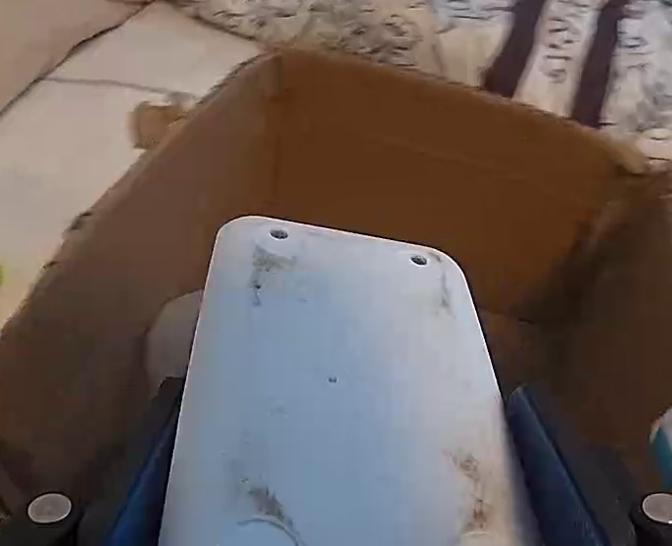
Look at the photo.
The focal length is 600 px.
- range to the open cardboard box at pixel (x=435, y=144): 0.304 m
